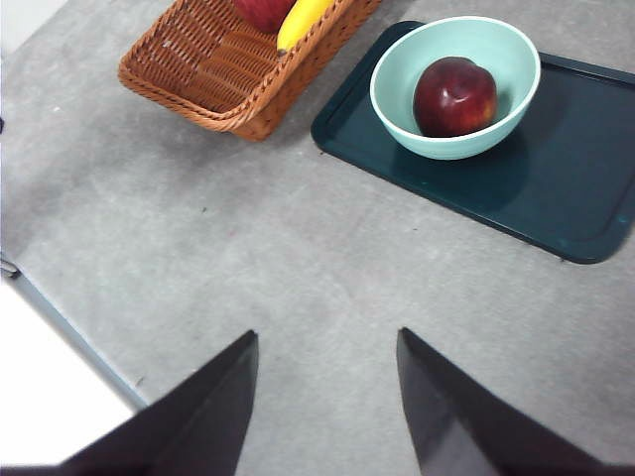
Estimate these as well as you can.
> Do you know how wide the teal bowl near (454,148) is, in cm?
Best guess: 12.0 cm.
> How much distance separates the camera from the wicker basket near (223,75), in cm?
Approximately 48.9 cm.
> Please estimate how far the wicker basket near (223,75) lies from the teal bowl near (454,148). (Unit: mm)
I'd say 290 mm.
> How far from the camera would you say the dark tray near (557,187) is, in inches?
I'd say 12.9 in.
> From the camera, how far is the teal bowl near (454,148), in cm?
The depth is 31.5 cm.
